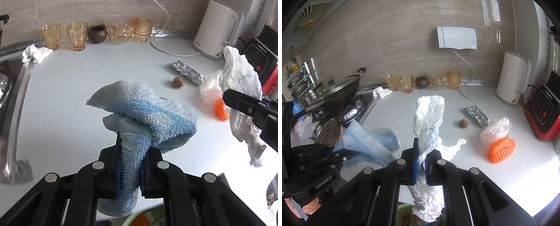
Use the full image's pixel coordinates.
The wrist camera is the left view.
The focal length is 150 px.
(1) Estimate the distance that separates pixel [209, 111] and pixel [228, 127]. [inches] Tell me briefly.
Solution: My estimate is 2.6 inches.
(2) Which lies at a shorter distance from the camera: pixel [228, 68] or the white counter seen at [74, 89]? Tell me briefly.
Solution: Looks like pixel [228, 68].
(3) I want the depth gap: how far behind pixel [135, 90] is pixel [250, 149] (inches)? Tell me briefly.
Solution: Close to 1.7 inches.
